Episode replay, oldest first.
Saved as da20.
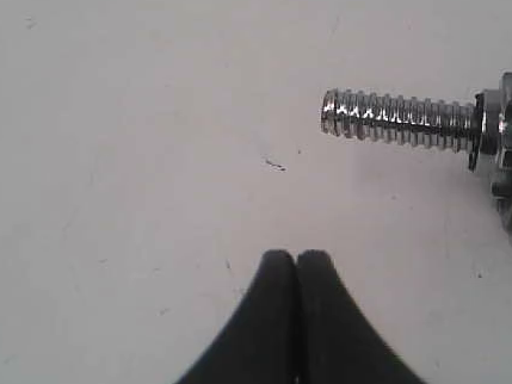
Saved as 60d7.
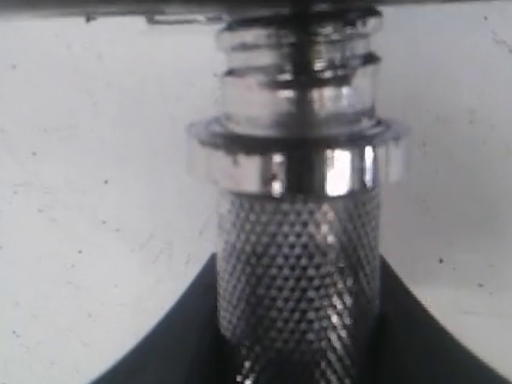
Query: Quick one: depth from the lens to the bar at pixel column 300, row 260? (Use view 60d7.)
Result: 81 millimeters
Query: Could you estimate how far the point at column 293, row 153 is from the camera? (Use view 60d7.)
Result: 76 millimeters
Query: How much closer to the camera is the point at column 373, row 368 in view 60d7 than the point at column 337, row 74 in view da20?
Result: 275 millimeters
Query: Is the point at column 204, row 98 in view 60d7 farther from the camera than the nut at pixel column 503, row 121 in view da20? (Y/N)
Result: N
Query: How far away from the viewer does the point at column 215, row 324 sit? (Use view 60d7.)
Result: 91 millimeters
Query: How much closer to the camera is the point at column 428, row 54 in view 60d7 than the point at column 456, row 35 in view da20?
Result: 241 millimeters
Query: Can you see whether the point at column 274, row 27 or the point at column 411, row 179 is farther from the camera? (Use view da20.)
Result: the point at column 274, row 27
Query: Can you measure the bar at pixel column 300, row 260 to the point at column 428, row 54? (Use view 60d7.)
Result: 79 millimeters
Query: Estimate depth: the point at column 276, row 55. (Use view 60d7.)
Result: 78 millimeters
